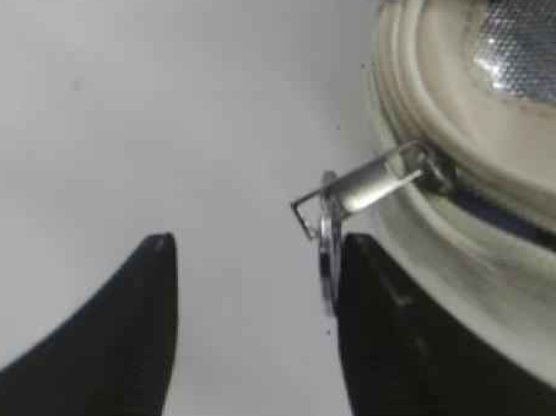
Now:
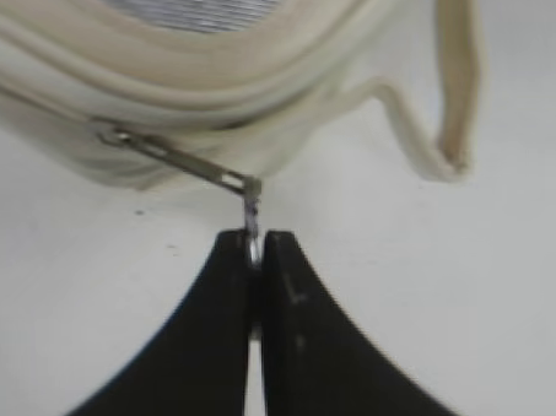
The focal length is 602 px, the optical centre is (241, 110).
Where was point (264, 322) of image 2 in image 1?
on the gripper
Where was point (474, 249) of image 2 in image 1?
out of view
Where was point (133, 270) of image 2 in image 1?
out of view
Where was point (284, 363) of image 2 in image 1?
on the gripper
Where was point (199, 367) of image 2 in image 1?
on the gripper
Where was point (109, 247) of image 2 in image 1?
out of view
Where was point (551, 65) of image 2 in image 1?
out of view
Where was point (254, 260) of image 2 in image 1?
on the gripper
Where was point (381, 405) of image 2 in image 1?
on the gripper
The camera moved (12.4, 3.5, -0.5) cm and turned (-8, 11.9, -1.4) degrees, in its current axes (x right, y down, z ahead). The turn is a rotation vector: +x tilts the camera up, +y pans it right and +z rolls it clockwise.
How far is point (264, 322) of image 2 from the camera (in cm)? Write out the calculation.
Same point in image 1: it moves with the camera, so can't triangulate
Depth ≈ 10.3 cm
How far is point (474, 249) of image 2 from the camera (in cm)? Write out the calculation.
Same point in image 1: out of view, so can't triangulate
Depth ≈ 23.3 cm
